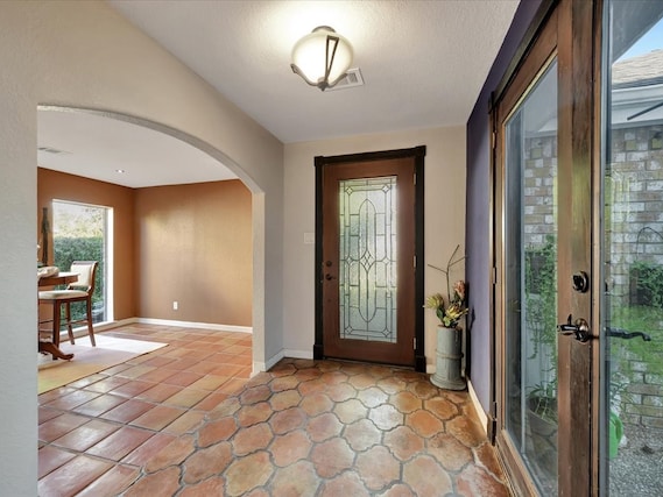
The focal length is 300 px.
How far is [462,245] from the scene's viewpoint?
3025 mm

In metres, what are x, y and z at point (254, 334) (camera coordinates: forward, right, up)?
(3.04, -0.80, -0.89)

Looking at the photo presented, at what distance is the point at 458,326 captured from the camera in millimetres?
2913

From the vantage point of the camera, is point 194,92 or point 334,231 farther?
point 334,231

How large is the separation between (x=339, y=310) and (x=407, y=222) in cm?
118

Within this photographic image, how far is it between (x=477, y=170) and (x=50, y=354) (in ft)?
16.2

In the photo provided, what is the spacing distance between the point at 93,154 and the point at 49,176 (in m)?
1.18

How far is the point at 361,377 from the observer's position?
288cm

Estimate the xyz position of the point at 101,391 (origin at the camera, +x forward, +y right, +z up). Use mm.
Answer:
(2585, -2073, -1292)

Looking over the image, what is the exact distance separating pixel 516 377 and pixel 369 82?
2114mm

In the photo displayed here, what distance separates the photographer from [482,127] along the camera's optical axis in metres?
2.28

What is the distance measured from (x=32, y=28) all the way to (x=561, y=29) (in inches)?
79.1

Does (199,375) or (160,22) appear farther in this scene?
(199,375)

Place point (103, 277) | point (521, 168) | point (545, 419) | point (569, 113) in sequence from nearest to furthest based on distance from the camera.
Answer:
point (569, 113) < point (545, 419) < point (521, 168) < point (103, 277)

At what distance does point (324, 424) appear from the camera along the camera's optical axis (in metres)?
2.10

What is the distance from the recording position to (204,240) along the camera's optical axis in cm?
495

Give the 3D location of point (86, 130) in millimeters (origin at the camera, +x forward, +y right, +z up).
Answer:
(2801, -2400, 1150)

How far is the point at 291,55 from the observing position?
1.73 m

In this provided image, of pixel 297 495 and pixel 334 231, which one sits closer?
pixel 297 495

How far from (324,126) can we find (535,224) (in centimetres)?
214

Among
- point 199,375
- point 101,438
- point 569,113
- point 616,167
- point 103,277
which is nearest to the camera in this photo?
point 616,167

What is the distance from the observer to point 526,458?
1513 millimetres

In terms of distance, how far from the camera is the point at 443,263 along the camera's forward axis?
306 cm
